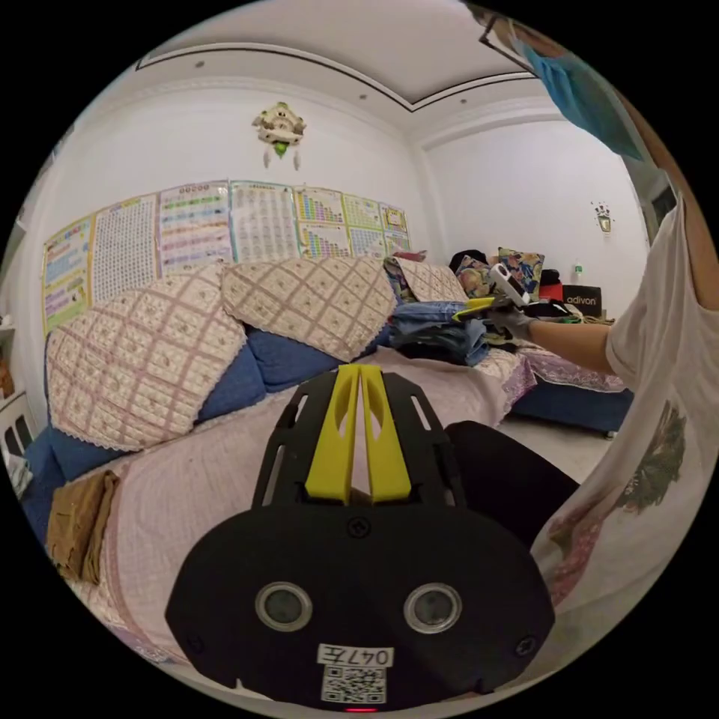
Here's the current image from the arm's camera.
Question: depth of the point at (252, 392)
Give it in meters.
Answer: 1.09

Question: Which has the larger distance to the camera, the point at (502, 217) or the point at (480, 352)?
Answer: point at (502, 217)

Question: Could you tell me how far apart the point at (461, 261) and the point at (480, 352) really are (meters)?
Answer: 2.52

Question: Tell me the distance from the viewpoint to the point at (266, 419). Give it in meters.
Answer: 0.89

